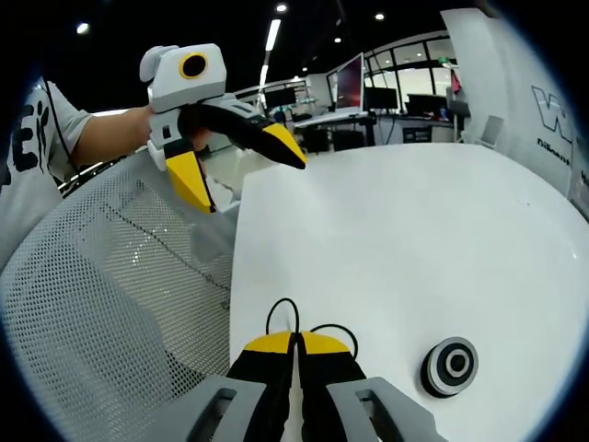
> Which is the more distant of the spot at pixel column 268, row 321 and the spot at pixel column 301, row 95?
spot at pixel column 301, row 95
> Is the spot at pixel column 245, row 204 more than 70 cm from where the picture was taken? Yes or no?
no
> Estimate how far from the lens the spot at pixel column 367, row 177 is. (in centimetres) Just the number.
36.1
> Pick the nearer of the spot at pixel column 286, row 230 and the spot at pixel column 335, row 302.
spot at pixel column 335, row 302
> Estimate the distance between the camera and the spot at pixel column 332, row 296. (in centimetres) Just the number.
16.3
> Find the real distance, not the image one, between the spot at pixel column 268, row 321 and the spot at pixel column 367, row 177. (in centimetres) Just the number.
32.6
